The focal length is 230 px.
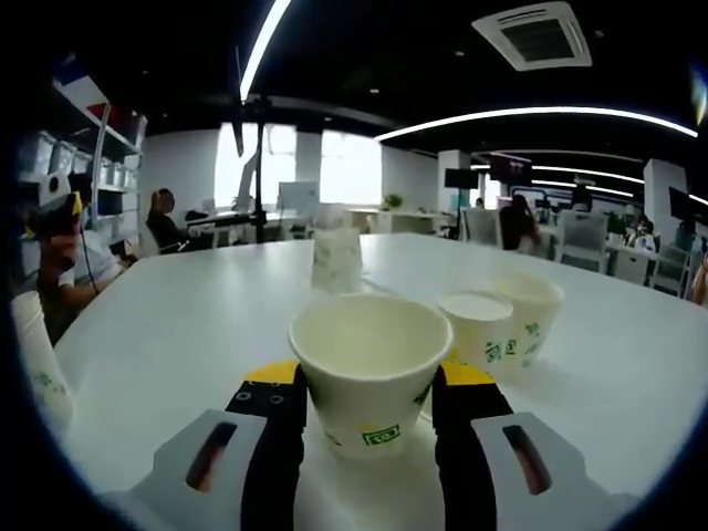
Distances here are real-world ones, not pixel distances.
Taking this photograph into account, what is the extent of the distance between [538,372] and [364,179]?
19.407ft

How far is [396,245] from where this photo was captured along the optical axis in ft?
2.632

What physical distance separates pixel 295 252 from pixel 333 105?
4222mm

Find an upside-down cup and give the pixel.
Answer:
[334,259]

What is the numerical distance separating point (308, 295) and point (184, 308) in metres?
0.205

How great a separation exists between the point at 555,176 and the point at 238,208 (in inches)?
293.28

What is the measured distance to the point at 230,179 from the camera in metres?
4.007

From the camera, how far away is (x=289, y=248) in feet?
2.353

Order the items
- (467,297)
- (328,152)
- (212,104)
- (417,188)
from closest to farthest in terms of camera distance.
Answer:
(467,297)
(212,104)
(328,152)
(417,188)

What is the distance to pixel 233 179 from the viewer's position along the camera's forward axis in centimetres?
404.5

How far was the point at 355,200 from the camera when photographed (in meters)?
5.662

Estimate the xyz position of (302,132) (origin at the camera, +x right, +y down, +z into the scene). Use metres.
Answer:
(-1.398, -2.844, 4.609)

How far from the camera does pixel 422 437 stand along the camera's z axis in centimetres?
11.7

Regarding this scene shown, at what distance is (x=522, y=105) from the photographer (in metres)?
2.612

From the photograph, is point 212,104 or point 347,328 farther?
point 212,104

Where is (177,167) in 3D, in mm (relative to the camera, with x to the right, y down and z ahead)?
(-3725, -1810, 3295)

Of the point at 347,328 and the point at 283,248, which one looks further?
the point at 283,248

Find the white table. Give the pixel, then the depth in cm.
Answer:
(198, 320), 24.9 cm

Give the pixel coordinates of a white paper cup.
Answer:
[370,370]

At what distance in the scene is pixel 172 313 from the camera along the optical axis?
0.252 m
